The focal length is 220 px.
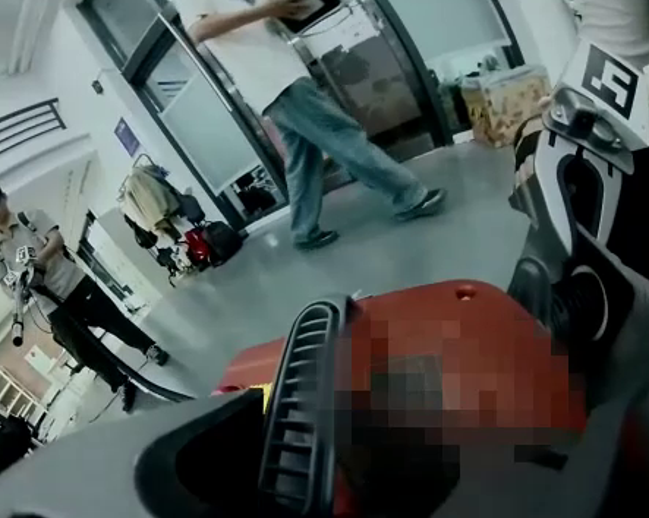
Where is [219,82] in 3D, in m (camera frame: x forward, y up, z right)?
(1.800, 1.847, -1.001)

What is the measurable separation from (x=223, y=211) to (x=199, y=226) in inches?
18.63

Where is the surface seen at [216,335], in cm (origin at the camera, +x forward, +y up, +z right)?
(109.5, -43.0, -60.4)

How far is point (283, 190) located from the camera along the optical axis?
2411mm

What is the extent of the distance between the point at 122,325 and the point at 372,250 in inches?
61.98

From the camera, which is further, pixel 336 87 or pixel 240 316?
pixel 336 87

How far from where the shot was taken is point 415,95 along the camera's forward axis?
5.566 ft

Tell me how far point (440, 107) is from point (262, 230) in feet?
7.158

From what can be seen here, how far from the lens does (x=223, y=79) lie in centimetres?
180.6

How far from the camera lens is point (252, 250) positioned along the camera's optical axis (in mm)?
2078

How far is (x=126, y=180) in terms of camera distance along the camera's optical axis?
1.956 metres

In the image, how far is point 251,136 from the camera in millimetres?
2097

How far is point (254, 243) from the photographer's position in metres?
2.270

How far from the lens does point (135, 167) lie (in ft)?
6.243

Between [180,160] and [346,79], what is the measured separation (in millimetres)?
2068

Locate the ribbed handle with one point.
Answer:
(296, 408)

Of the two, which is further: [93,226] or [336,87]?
[93,226]

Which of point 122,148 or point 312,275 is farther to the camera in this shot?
point 122,148
